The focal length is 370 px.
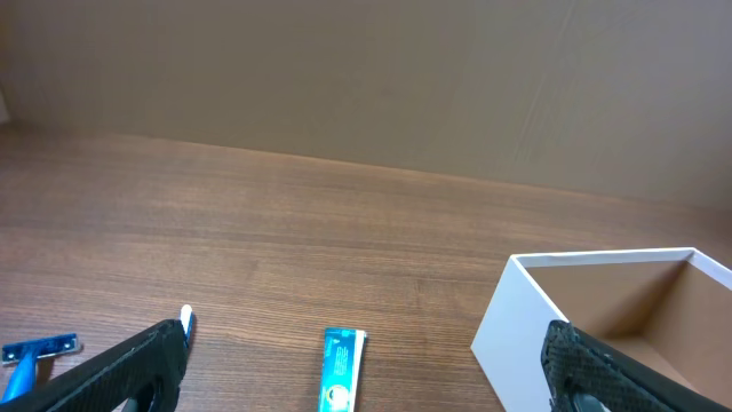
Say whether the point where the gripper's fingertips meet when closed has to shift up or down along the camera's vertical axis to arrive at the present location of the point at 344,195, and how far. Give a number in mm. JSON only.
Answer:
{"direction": "up", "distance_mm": 50}

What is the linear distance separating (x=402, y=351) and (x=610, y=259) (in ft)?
0.592

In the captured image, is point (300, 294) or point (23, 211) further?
point (23, 211)

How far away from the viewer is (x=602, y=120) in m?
0.584

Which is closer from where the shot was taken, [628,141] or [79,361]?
[79,361]

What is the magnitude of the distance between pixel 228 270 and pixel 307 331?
0.104 meters

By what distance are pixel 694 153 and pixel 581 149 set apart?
7.66 inches

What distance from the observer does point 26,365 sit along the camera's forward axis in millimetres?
232

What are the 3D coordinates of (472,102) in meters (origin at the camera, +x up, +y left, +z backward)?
(0.160, -0.162, -0.567)

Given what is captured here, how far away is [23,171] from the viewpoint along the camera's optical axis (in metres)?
0.452

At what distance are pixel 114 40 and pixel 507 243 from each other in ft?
1.982

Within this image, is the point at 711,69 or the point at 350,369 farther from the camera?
the point at 711,69

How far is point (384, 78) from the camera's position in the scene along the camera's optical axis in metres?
0.548

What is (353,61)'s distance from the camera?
21.06 inches

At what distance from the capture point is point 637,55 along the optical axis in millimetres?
532

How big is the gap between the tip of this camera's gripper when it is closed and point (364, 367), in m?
0.209

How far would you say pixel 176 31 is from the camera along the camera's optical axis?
1.682 ft

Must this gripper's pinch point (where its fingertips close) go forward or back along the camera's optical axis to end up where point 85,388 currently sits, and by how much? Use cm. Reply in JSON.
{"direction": "back", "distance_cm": 3.3}

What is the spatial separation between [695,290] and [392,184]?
36.6 centimetres

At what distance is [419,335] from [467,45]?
409 millimetres

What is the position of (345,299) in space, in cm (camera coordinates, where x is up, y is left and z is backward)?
(-8.5, 2.0, -34.5)

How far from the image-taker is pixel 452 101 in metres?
0.567

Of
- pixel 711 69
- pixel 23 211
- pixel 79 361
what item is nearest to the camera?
pixel 79 361

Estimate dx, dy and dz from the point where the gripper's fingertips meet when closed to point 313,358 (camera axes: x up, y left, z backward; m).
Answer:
(-0.083, 0.040, -0.190)

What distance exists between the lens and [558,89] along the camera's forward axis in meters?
0.557

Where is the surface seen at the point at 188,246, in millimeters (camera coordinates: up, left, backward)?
(-40, 182, -377)

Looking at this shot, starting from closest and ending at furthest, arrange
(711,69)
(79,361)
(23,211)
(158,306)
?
(79,361) → (158,306) → (23,211) → (711,69)
